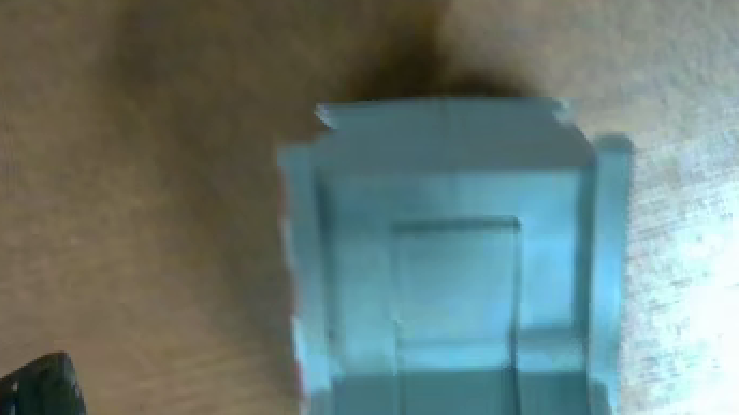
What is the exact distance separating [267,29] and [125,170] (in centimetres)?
4.8

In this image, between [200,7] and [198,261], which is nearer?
[200,7]

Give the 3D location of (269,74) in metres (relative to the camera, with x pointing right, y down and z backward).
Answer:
(-0.022, -0.029, -0.153)

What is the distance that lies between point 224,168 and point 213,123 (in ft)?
0.036

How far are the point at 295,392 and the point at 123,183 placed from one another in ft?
0.224

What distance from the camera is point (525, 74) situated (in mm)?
150

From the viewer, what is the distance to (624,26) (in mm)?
145

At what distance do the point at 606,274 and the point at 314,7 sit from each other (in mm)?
84

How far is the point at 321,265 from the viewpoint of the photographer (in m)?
0.099

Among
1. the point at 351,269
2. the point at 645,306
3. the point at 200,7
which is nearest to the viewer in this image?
the point at 351,269

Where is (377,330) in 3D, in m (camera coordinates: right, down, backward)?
(0.001, 0.017, -0.103)

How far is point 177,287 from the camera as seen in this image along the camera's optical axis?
0.574 feet

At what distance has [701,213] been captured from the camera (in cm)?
16.1

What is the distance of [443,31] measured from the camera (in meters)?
0.147

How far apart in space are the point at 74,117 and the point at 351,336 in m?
0.093

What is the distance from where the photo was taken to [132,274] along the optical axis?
174 mm

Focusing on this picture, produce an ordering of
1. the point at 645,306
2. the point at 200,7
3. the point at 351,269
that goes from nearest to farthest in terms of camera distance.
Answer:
the point at 351,269 → the point at 200,7 → the point at 645,306

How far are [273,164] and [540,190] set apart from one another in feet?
0.267

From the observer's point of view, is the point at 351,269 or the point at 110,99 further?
the point at 110,99

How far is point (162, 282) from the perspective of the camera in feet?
0.573

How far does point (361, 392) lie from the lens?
10.6 cm

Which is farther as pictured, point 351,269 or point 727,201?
point 727,201

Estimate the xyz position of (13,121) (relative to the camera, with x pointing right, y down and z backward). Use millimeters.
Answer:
(-80, -20, -160)
